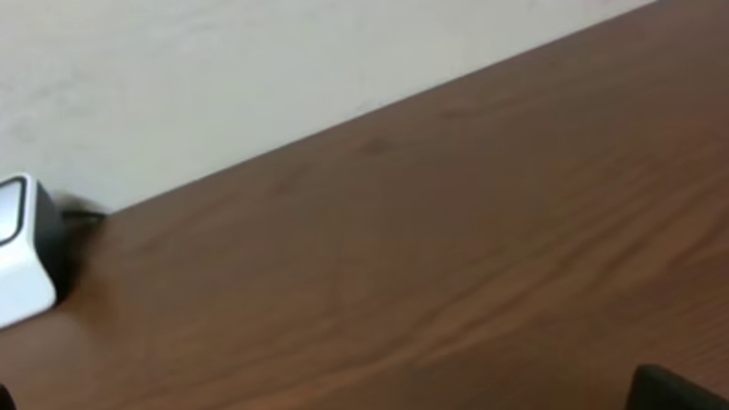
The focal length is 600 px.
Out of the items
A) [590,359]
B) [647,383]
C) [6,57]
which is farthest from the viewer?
[6,57]

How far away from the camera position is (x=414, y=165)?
0.50 meters

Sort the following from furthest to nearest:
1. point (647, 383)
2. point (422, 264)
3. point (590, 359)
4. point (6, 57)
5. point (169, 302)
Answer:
point (6, 57) > point (169, 302) > point (422, 264) > point (590, 359) > point (647, 383)

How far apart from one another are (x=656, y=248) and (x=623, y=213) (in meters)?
0.04

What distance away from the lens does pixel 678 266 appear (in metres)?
0.33

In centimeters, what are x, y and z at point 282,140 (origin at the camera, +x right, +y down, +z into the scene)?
(-8.4, -6.6, 60.7)

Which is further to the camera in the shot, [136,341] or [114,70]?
[114,70]

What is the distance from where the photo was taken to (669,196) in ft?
1.23

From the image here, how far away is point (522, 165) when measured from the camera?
449mm

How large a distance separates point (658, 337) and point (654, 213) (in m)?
0.10

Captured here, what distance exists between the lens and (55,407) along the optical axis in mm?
372

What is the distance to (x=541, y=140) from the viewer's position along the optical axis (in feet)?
1.54

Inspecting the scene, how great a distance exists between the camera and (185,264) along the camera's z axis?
475mm

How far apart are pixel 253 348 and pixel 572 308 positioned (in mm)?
187

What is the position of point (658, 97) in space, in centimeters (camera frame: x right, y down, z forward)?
(22.1, -8.1, 47.0)

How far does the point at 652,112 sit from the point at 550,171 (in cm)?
9.5

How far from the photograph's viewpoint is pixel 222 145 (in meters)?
0.60

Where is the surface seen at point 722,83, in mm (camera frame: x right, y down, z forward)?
(261, -89, 460)

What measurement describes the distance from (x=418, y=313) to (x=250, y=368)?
4.18 inches

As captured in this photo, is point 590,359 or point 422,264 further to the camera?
point 422,264

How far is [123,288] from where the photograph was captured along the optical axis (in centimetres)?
47.0

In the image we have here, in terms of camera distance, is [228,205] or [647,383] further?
[228,205]

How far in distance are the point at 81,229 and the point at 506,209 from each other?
0.43 meters
